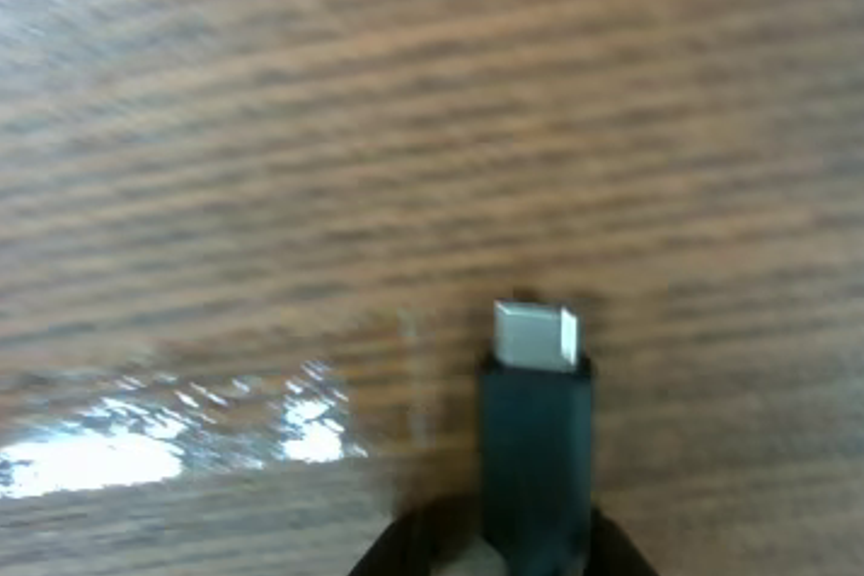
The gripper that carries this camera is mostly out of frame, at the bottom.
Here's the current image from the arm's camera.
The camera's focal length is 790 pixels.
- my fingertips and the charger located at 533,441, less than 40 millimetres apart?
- Yes
